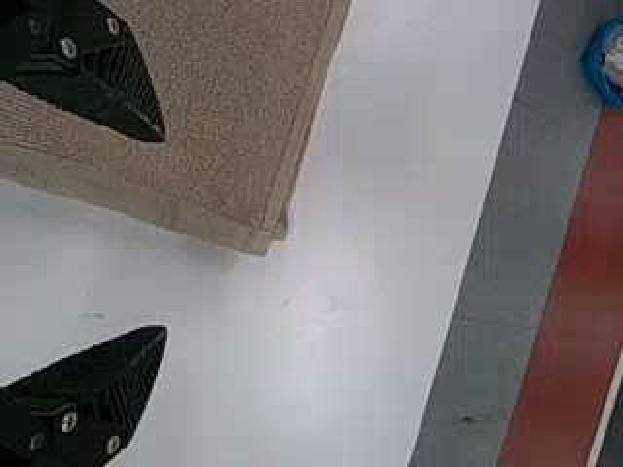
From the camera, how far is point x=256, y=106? 0.254 m.
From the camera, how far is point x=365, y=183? 0.302 m.
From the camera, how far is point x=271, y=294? 0.283 m.
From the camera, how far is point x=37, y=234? 0.217 m.
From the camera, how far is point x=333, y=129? 0.283 m.
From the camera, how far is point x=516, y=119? 1.526 m.
